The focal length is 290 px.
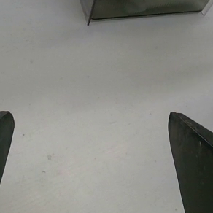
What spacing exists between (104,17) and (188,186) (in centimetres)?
42.1

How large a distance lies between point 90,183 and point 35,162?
0.244 ft

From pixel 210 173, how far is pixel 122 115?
0.33 meters

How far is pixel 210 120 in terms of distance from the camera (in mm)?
453

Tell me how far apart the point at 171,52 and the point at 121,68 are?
10.5cm

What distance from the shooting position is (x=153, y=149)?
408 mm

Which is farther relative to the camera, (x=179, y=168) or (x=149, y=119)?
(x=149, y=119)

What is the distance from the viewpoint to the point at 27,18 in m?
0.46

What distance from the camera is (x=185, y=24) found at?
0.55 meters

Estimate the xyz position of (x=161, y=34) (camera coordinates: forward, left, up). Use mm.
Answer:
(517, -100, 131)

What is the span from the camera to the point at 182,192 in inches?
5.11

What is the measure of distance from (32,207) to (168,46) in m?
0.34

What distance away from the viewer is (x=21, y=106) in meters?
0.39

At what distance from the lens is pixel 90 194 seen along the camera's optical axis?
1.182 ft

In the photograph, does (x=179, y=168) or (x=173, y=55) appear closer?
(x=179, y=168)

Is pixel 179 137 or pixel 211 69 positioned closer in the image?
pixel 179 137

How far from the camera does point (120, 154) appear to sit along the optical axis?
1.291 feet

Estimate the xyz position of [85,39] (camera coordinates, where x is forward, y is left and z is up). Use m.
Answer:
(0.471, 0.036, 0.111)

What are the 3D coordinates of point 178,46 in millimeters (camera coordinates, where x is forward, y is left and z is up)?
(512, -129, 109)

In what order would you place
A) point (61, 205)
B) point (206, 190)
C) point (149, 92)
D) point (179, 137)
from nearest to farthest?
point (206, 190), point (179, 137), point (61, 205), point (149, 92)

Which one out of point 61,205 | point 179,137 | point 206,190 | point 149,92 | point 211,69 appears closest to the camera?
point 206,190

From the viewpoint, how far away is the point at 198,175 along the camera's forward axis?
108 mm

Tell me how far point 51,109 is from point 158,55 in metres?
0.21
